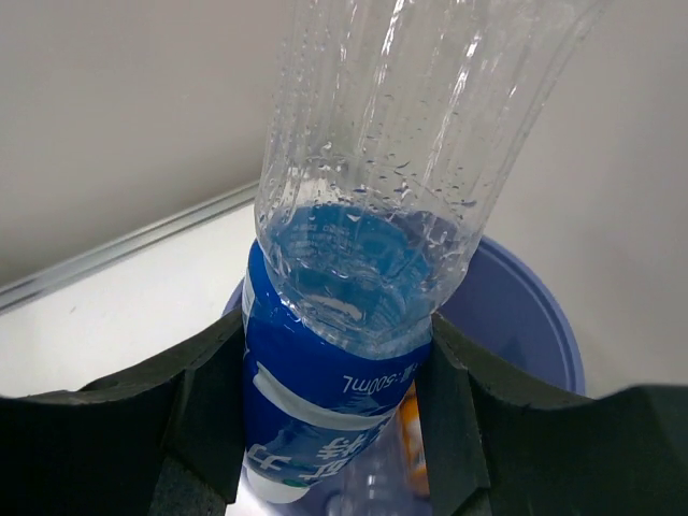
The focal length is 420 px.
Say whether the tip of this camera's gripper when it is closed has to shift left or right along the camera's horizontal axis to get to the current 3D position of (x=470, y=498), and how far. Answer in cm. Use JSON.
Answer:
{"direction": "right", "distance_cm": 2.7}

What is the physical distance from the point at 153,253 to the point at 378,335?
66.2 cm

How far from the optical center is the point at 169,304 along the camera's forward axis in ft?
2.02

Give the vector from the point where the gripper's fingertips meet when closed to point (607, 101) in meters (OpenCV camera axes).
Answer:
(0.206, -0.140, 0.179)

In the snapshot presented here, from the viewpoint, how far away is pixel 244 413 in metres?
0.12

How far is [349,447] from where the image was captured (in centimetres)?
12.3

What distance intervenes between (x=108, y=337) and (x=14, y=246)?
9.12 inches

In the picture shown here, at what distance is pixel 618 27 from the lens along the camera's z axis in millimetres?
298

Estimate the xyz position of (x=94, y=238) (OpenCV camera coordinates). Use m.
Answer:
(-0.443, -0.029, 0.713)

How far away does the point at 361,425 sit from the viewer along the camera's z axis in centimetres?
11.4

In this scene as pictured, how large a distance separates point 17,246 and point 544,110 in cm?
75.6

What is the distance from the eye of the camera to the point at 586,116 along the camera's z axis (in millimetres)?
349

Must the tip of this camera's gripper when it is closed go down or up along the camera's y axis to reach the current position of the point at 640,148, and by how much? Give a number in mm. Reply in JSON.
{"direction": "up", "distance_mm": 101}

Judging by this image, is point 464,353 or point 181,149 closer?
point 464,353

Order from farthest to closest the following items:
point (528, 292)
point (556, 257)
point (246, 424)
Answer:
point (556, 257) → point (528, 292) → point (246, 424)

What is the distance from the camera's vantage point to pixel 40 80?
52.9 centimetres

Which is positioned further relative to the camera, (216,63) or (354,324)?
(216,63)

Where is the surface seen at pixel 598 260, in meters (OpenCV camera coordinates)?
(0.237, 0.006, 0.406)

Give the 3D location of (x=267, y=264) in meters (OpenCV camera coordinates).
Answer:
(-0.022, 0.003, 0.106)

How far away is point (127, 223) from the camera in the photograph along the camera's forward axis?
73.2cm

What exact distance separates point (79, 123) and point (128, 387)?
0.65 meters

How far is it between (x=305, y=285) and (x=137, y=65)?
619 mm

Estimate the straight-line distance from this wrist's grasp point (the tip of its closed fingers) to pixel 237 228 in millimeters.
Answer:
595

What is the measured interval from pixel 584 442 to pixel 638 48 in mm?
348

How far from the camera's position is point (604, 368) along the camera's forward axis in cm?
46.5

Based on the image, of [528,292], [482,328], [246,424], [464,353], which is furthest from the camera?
[482,328]

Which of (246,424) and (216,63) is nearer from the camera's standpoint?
(246,424)
